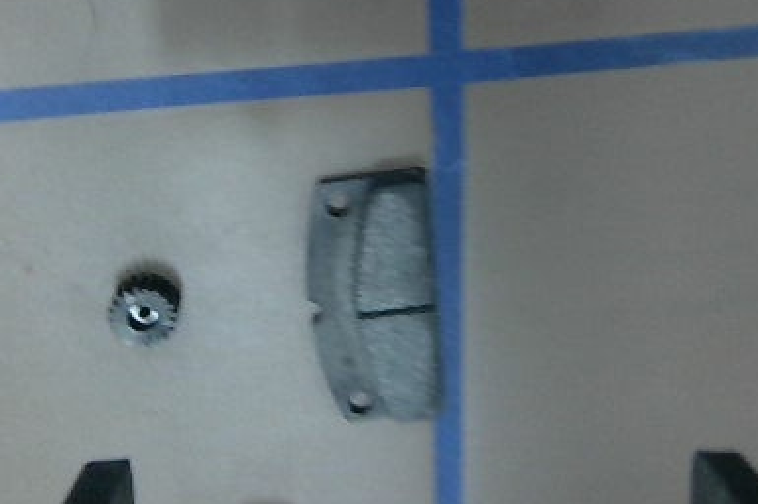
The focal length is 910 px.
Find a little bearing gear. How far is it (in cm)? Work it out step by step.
Pixel: (144, 302)
Edge pixels: (112, 300), (175, 315)
Span in pixels = sqrt((175 - 112)**2 + (315 - 300)**2) = 65 px
Real span ~ 2.2 cm
Distance from the camera = focal length * real span / span in pixels = 910 * 2.2 / 65 = 30.8 cm
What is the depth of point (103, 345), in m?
0.317
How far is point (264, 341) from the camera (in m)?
0.318
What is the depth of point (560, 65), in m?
0.288
